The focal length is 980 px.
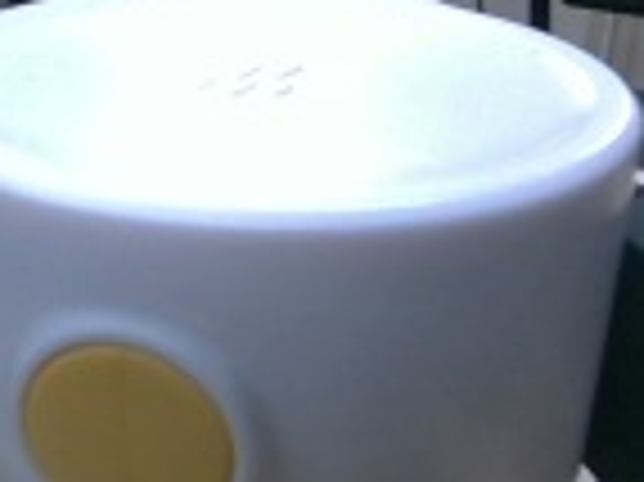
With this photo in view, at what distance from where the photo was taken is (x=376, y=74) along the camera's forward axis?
0.270ft

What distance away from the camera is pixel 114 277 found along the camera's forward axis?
0.197 feet

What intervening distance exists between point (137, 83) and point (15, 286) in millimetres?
22

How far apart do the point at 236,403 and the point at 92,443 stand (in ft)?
0.036

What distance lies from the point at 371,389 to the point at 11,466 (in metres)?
0.027

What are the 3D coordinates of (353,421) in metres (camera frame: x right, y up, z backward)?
(0.002, -0.011, -0.065)

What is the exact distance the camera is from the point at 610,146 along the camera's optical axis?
0.073 meters

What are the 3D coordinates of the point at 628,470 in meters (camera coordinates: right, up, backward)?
(0.026, -0.020, -0.092)

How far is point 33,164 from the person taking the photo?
0.201 feet

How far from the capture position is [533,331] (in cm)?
7.1

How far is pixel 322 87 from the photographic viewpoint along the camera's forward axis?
0.079 m

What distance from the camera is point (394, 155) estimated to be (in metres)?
0.067

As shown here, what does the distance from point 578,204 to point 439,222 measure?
0.013 m

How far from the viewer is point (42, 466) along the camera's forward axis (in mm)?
68

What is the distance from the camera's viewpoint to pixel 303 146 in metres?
0.068

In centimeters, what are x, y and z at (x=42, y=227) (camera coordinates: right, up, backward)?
(-1.8, 0.1, -6.0)
